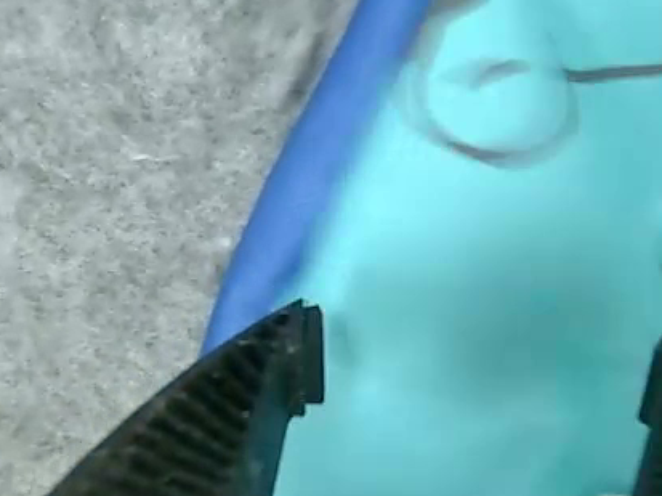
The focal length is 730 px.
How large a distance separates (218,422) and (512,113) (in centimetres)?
8.2

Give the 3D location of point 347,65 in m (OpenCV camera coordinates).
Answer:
(0.003, -0.037, 0.146)

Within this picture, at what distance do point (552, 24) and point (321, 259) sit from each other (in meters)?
0.066

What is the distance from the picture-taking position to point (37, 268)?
18.7 centimetres

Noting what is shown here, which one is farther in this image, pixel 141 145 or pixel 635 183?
pixel 141 145

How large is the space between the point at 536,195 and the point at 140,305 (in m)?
0.104

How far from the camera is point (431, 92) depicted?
0.141 m

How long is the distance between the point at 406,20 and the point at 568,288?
0.216 feet

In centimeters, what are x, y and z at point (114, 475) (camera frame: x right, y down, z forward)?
(-2.7, 2.8, 9.2)

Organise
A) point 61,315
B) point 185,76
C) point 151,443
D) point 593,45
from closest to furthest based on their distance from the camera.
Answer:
point 151,443 < point 593,45 < point 185,76 < point 61,315

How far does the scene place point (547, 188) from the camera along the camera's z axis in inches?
5.74

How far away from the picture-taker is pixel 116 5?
156 millimetres

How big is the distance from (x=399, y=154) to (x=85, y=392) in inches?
4.58

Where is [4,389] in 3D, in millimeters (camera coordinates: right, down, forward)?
(-89, 39, 206)

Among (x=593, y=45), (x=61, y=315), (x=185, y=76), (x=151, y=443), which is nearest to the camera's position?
(x=151, y=443)

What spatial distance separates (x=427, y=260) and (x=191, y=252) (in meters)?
0.063

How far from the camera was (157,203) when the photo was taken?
0.579 ft

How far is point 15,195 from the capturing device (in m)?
0.179

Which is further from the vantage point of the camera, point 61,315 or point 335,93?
point 61,315

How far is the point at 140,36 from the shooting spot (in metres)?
0.158

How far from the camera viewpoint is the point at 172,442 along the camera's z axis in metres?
0.099

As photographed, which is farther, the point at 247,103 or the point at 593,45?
the point at 247,103

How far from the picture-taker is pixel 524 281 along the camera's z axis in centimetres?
15.3
